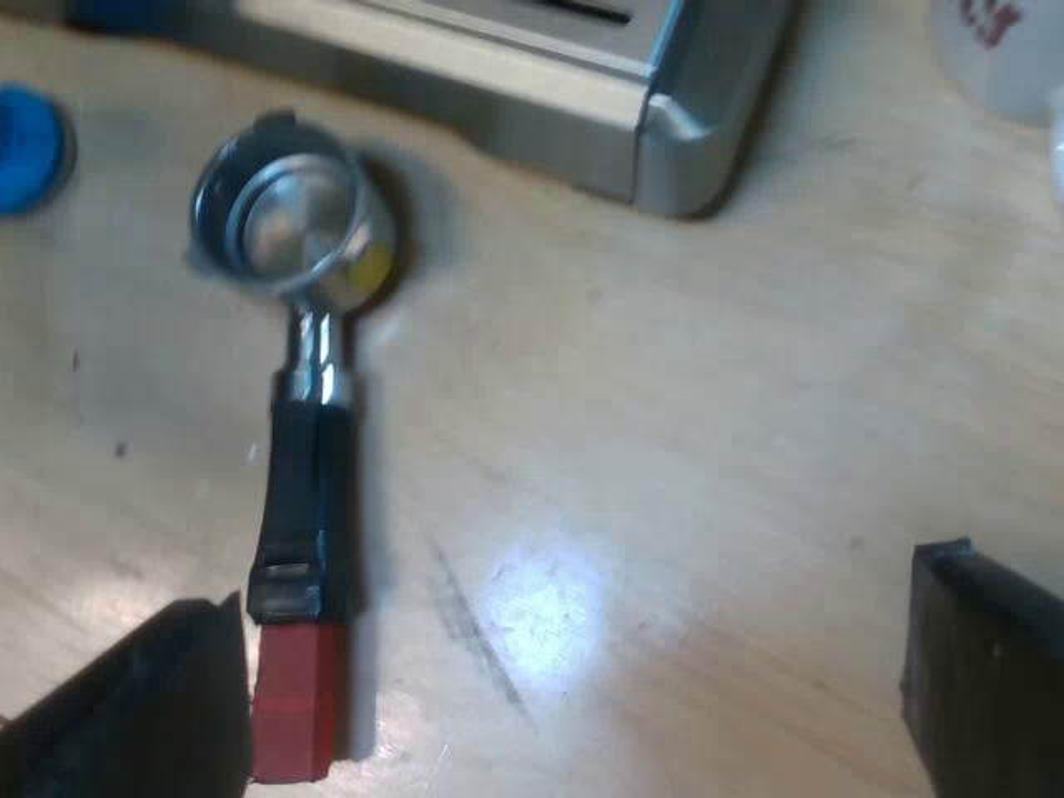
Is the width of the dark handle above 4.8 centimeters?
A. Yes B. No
B
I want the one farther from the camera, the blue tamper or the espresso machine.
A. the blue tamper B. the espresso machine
A
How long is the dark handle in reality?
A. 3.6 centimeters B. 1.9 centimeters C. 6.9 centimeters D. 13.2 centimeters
C
